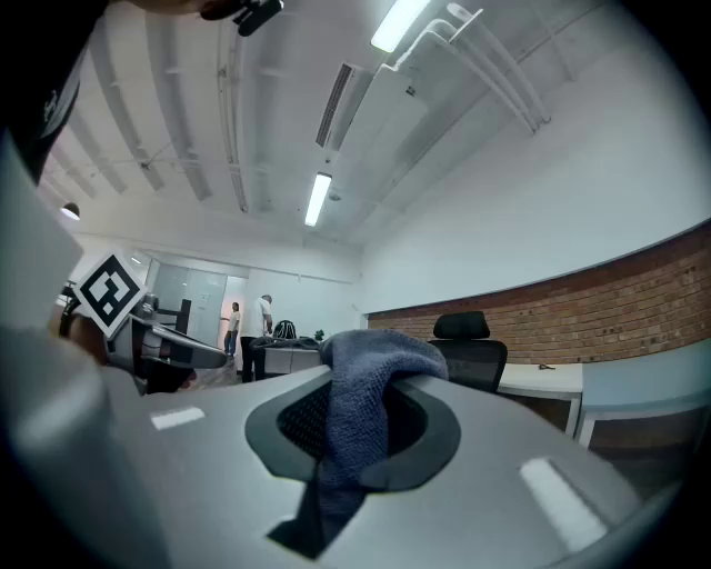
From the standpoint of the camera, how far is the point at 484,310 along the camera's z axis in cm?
141.8

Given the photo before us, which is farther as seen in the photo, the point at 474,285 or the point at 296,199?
the point at 296,199

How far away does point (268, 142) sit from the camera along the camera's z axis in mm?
1756

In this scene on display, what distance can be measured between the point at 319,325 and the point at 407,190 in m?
2.871

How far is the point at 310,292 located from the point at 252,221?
6.655 ft

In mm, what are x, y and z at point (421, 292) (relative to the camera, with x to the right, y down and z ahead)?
(821, 98, 2115)

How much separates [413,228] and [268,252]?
282.6 cm

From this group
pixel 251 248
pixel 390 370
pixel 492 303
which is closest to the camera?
pixel 390 370

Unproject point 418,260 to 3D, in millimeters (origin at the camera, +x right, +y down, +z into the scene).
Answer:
(824, -341, 2238)

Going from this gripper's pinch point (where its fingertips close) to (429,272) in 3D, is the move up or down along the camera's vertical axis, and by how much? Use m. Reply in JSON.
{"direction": "up", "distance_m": 0.211}

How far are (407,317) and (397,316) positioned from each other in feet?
0.813

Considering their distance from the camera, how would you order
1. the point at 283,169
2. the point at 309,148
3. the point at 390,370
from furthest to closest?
the point at 283,169
the point at 309,148
the point at 390,370

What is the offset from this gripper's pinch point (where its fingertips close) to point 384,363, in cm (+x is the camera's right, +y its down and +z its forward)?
(2.1, -1.0, -2.0)

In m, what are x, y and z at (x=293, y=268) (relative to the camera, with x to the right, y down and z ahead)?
(-1.346, -0.353, 3.368)

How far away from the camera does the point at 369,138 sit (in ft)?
4.175

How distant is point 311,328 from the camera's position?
323.0 centimetres

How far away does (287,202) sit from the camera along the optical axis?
9.680ft

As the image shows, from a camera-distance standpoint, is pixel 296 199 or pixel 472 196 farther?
pixel 296 199

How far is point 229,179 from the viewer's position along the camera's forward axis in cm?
228.3

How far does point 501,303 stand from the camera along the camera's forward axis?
1.269 metres

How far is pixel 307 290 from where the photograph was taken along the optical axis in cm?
338.9

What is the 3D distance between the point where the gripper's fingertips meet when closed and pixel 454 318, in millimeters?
1059

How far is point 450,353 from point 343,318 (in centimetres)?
281.1

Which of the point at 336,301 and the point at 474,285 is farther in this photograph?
the point at 336,301

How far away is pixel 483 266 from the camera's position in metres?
1.371

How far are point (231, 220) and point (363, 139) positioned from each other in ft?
10.711

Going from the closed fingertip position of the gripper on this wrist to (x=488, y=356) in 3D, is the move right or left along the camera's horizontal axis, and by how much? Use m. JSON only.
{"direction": "right", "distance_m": 0.696}
